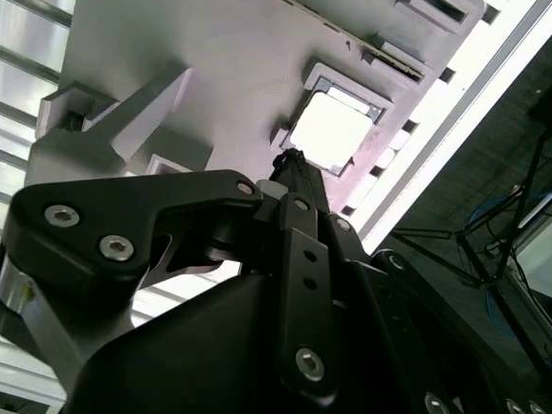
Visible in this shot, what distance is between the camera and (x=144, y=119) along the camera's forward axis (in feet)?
0.594

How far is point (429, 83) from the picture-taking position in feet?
0.793

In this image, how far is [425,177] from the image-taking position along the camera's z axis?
0.286 metres

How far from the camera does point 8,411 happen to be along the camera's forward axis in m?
0.808

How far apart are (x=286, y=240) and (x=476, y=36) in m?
0.214

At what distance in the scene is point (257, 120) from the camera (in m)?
0.259

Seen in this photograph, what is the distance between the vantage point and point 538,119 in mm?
1088

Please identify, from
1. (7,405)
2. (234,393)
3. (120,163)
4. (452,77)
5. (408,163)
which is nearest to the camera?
(234,393)

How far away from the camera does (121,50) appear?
236mm

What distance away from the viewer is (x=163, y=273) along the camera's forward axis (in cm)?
10.2

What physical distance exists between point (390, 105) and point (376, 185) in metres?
0.071

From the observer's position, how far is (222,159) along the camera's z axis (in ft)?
0.901

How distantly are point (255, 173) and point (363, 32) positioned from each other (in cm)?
11.8

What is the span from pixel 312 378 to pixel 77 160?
10.4 cm

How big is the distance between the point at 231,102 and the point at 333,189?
0.325ft

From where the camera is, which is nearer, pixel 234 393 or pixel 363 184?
pixel 234 393

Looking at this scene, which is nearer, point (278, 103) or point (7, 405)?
point (278, 103)

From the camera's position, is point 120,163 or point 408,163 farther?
point 408,163

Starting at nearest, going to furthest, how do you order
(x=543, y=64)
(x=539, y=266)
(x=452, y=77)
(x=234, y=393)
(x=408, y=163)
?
(x=234, y=393) → (x=452, y=77) → (x=408, y=163) → (x=543, y=64) → (x=539, y=266)

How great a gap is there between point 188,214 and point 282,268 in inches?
1.17

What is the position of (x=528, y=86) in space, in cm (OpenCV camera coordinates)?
(70.6, -33.7, 105.1)

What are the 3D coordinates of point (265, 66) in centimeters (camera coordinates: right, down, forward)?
(-0.7, -8.9, 23.9)

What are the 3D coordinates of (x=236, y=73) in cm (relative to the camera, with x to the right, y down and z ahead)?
(-2.5, -8.6, 24.2)
